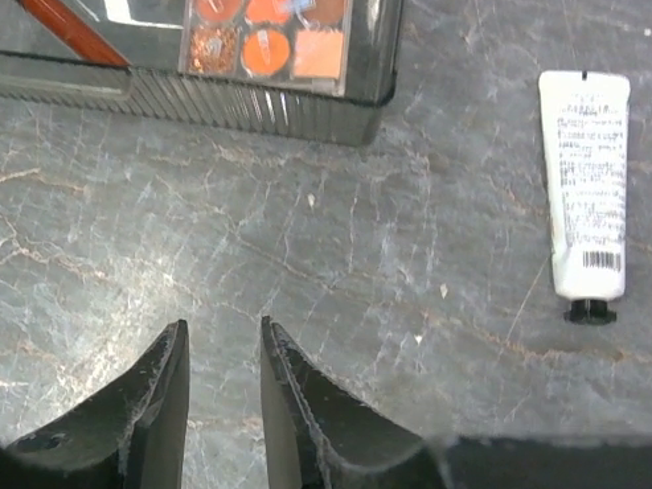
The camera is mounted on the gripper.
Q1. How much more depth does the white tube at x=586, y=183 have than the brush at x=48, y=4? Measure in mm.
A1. about 40 mm

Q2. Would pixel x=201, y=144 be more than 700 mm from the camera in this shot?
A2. no

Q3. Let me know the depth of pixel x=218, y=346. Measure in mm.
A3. about 261 mm

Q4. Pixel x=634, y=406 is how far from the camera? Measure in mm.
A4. about 260 mm

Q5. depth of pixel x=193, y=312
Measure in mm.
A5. about 264 mm

